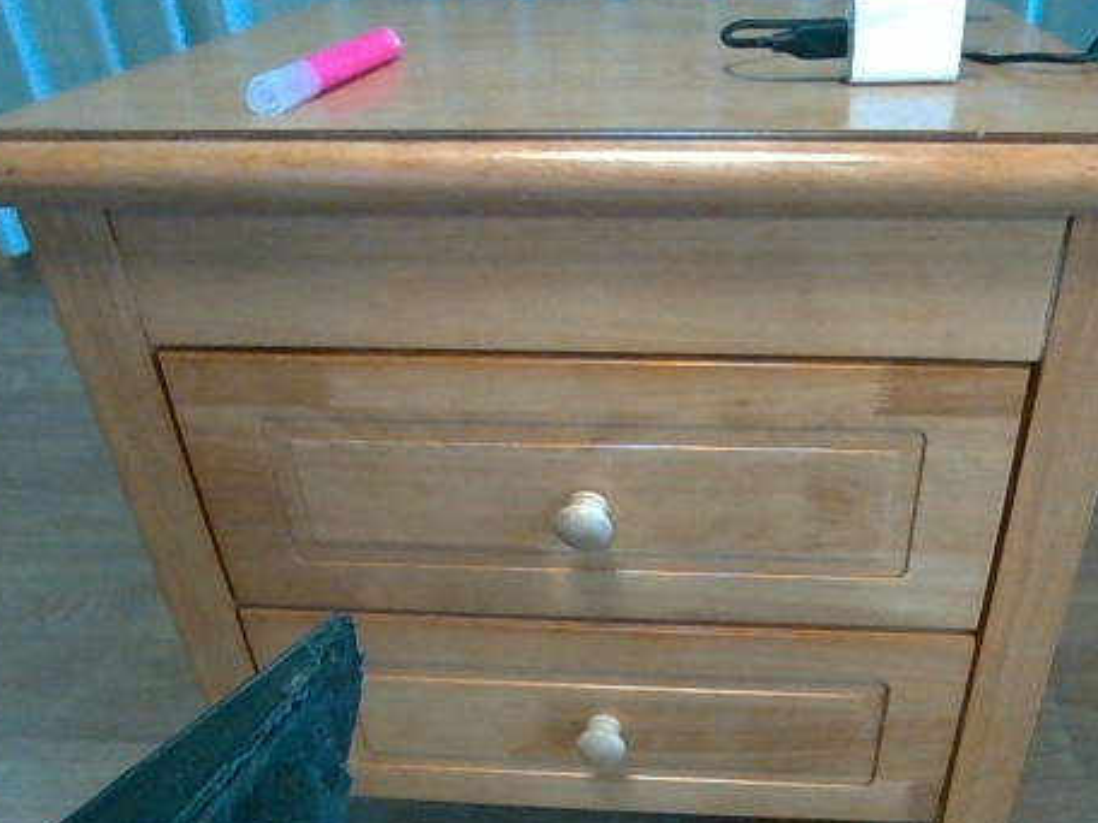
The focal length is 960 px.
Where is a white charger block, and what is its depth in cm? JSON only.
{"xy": [906, 30], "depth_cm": 39.3}
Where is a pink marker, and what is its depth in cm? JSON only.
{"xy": [285, 87], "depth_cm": 37.3}
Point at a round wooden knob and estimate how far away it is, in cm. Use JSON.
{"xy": [586, 523], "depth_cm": 41.5}
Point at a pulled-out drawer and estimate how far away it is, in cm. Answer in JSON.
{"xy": [482, 708], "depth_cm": 51.2}
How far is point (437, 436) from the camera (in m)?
0.421
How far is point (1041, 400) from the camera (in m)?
0.389
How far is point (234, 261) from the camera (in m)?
0.379
